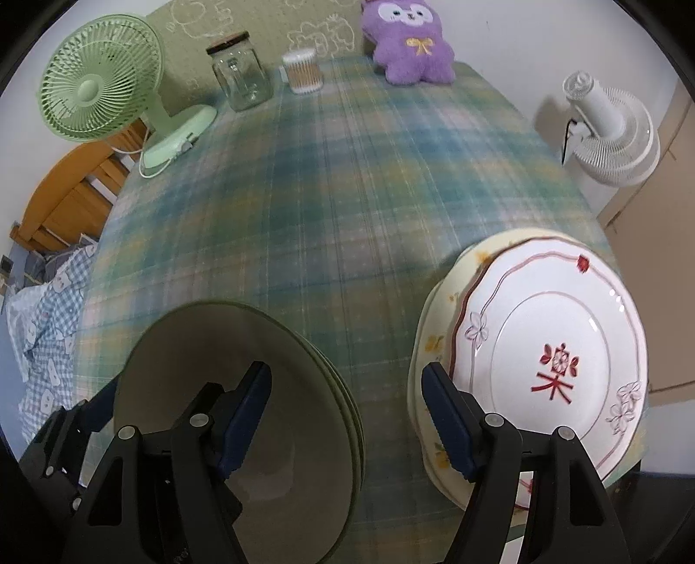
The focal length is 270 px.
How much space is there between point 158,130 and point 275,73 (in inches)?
9.93

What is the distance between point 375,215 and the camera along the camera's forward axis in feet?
0.751

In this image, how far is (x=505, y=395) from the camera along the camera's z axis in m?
0.138

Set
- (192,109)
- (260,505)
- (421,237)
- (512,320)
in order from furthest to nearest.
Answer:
1. (192,109)
2. (421,237)
3. (512,320)
4. (260,505)

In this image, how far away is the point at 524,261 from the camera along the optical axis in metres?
0.143

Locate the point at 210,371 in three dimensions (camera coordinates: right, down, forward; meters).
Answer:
(-0.071, 0.039, 0.125)

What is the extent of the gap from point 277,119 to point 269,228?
209 mm

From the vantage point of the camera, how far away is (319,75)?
1.056 ft

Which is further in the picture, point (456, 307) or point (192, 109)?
point (192, 109)

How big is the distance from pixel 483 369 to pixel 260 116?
43.2 cm

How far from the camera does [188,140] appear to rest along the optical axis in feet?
1.063

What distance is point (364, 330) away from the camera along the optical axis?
19.4 cm

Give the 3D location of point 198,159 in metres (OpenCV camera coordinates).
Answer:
(-0.216, -0.204, 0.313)

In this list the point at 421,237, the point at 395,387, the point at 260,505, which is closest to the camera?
the point at 260,505

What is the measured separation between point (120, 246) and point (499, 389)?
1.510 feet

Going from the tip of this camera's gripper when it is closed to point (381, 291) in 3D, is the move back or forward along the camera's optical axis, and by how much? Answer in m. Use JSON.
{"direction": "forward", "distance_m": 0.074}

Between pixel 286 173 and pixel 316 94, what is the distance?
0.196m

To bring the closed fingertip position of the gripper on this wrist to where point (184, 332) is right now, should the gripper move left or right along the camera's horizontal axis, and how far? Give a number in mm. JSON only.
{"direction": "left", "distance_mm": 80}

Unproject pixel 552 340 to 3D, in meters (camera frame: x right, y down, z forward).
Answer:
(0.143, 0.030, 0.143)

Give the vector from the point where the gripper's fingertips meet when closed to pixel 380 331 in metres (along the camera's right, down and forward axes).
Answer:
(0.024, -0.012, 0.063)

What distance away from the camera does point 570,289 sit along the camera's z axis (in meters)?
0.143

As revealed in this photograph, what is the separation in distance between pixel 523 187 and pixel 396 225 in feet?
0.512

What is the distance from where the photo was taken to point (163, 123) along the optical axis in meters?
0.322

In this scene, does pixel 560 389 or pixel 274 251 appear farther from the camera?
pixel 274 251

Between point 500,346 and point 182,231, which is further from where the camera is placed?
point 182,231

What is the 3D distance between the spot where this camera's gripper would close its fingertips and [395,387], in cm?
6.4

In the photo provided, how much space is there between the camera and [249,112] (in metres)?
0.342
